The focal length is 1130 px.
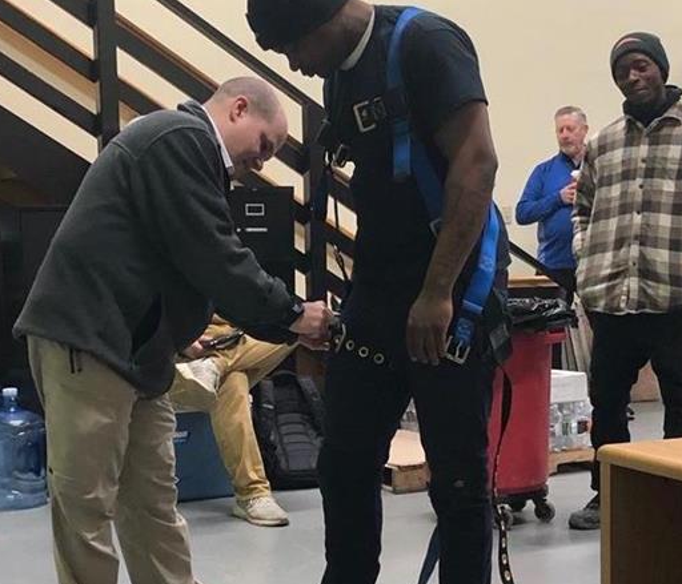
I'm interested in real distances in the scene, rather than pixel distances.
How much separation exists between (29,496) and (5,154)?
1550 mm

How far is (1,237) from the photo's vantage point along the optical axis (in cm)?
504

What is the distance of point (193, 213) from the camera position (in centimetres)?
222

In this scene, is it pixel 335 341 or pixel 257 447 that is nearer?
pixel 335 341

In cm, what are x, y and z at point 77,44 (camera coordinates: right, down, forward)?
(-145, -137, 628)

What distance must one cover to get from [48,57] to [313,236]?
1.91 m

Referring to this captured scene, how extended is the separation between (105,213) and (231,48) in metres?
3.01

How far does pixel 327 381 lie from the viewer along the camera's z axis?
2.33 metres

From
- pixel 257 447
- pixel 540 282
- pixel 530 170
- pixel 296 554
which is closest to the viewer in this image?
pixel 296 554

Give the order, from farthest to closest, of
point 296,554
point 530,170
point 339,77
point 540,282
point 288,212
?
point 530,170 → point 540,282 → point 288,212 → point 296,554 → point 339,77

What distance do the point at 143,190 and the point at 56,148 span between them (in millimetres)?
2935

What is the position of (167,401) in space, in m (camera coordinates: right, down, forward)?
(-0.38, 0.24, 2.49)

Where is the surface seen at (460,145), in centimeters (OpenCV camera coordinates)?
(21, -26, 205)

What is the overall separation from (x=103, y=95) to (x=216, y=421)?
169cm

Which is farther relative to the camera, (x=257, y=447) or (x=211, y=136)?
(x=257, y=447)

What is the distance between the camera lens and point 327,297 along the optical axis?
538cm

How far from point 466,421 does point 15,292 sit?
10.3 ft

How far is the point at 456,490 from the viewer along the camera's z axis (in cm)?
216

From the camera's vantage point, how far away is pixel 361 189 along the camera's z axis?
7.33 ft

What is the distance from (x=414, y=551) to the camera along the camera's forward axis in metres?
3.55

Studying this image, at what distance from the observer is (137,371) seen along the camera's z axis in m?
2.27

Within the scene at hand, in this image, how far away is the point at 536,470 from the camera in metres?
3.87

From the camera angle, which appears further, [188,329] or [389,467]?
[389,467]
